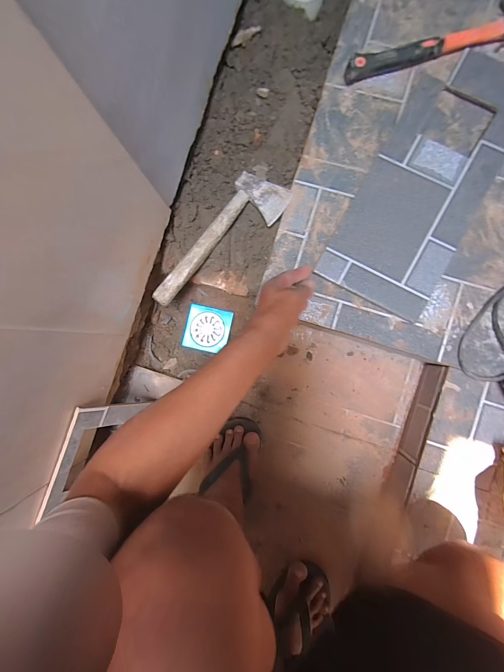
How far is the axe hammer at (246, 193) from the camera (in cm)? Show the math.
Edge pixels: (261, 178), (167, 306)
True size across the view ≈ 31.3 cm
Size in the image = sqrt((261 - 167)^2 + (306 - 178)^2) = 159 px
Focal length ≈ 280 px
Distance = focal length * true size / size in the image = 280 * 31.3 / 159 = 55.1 cm
